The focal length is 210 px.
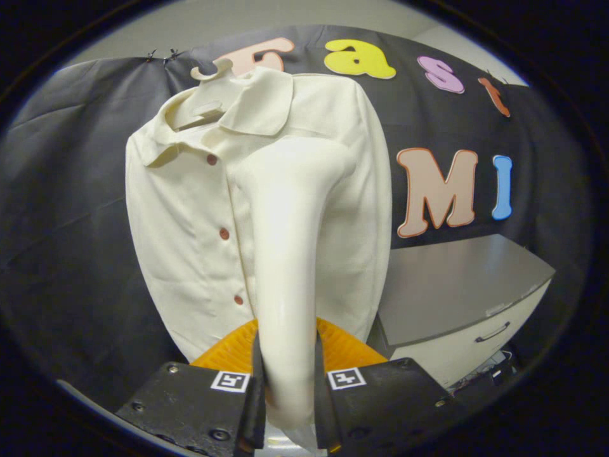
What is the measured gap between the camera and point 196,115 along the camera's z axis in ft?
0.711

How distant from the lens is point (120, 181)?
0.362 meters

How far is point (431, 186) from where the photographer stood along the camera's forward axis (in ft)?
1.840

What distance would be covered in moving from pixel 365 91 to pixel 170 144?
0.572 m

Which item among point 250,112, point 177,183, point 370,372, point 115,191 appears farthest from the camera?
point 115,191

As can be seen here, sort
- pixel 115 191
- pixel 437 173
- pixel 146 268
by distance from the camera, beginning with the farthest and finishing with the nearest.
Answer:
pixel 437 173 → pixel 115 191 → pixel 146 268

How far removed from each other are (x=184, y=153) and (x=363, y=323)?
13.78 inches

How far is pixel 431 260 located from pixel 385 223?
292 millimetres

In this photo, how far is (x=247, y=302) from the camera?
0.254 metres

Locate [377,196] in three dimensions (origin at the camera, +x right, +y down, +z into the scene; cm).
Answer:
(8.6, -4.3, 23.1)

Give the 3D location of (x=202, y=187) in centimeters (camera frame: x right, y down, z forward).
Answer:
(-12.6, -6.0, 23.3)

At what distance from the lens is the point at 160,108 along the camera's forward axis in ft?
1.418

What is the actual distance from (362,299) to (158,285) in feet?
1.030

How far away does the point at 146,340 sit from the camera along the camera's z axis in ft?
1.177

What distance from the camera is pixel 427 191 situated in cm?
56.7

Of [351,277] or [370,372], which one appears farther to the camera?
[351,277]

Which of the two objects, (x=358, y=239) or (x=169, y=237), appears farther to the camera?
(x=169, y=237)

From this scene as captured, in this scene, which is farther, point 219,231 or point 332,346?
point 219,231

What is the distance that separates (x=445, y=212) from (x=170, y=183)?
0.744 meters

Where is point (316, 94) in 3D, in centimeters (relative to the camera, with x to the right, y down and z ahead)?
(1.8, -19.0, 20.6)

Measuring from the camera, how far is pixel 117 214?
1.170 feet

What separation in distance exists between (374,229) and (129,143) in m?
0.429

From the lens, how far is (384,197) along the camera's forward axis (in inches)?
9.58
